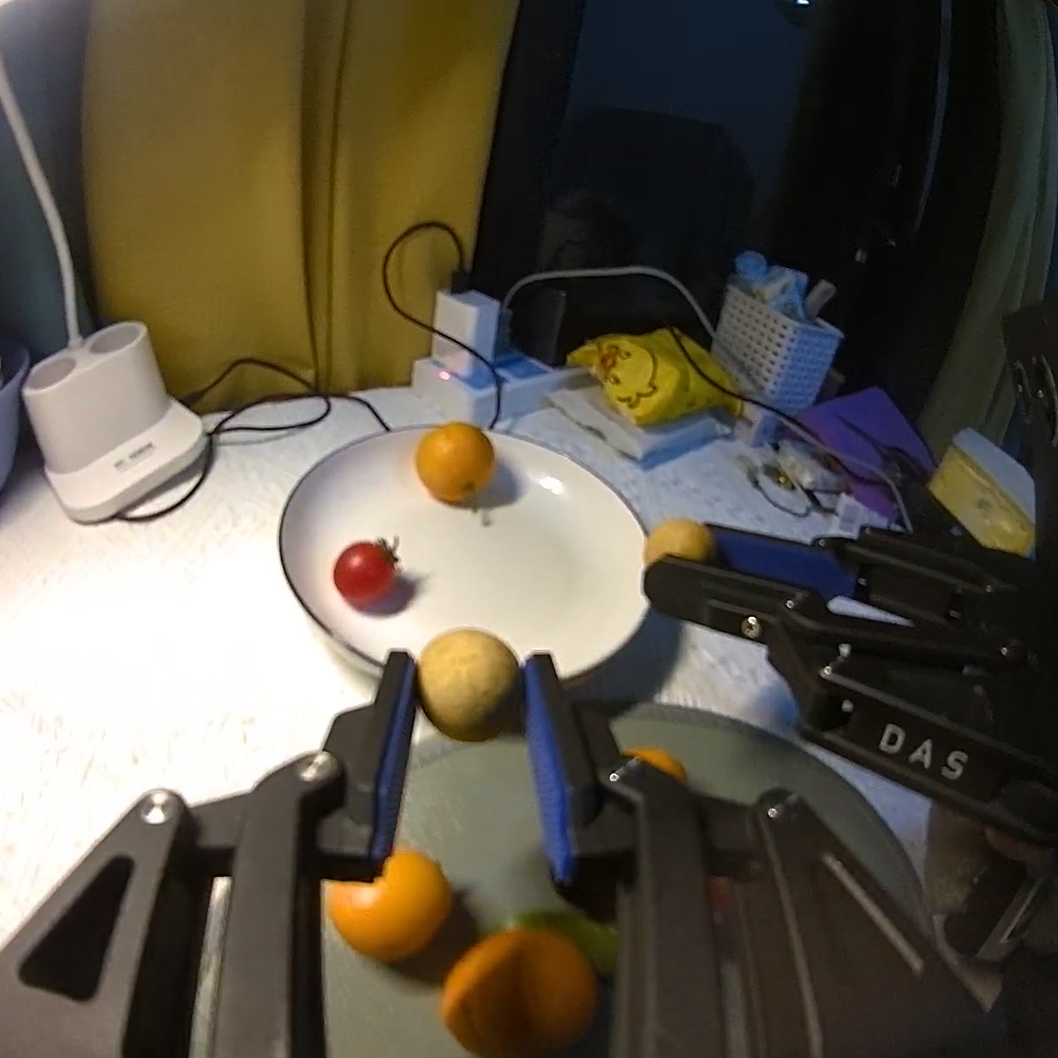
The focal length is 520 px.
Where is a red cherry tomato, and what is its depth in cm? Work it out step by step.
Pixel: (367, 568)
Endpoints: (365, 541), (365, 605)
Size in pixels = 605 − 541 = 64 px
Actual size ≈ 2.7 cm
Distance = focal length × actual size ÷ size in pixels = 520 × 2.7 ÷ 64 = 21.9 cm
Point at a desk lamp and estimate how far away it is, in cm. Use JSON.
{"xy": [110, 433], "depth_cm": 26.4}
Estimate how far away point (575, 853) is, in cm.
6.7
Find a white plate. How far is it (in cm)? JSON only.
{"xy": [539, 568], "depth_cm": 26.5}
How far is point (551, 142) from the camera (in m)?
0.35
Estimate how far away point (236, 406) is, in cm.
35.8
